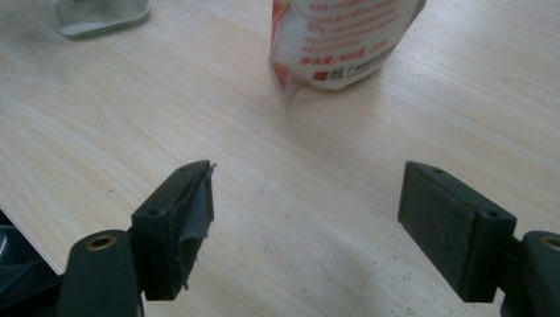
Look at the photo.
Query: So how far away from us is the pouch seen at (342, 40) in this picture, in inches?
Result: Roughly 5.6 inches.
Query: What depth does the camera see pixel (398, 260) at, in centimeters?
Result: Roughly 13.4 centimeters.
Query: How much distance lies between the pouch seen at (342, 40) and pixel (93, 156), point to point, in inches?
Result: Roughly 6.0 inches.
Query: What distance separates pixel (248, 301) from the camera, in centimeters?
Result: Roughly 12.5 centimeters.
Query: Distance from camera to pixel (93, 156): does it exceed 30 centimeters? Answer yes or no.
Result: No.
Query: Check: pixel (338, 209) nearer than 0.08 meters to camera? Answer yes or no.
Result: No.
